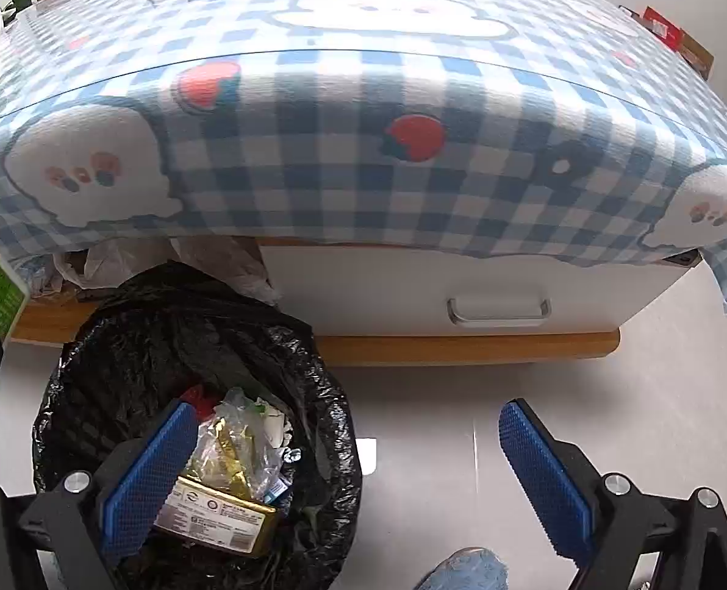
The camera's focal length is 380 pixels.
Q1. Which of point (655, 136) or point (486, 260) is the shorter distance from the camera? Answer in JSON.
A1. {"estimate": "point (655, 136)"}

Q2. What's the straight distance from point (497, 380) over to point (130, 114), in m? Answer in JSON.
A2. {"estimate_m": 0.561}

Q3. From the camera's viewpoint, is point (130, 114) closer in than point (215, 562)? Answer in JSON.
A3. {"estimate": true}

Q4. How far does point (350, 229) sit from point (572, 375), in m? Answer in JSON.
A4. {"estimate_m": 0.540}

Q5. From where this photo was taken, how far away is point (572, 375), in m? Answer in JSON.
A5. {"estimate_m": 0.552}

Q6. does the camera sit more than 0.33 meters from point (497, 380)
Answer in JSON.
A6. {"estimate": true}

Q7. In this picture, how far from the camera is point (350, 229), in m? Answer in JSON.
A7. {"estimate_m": 0.183}

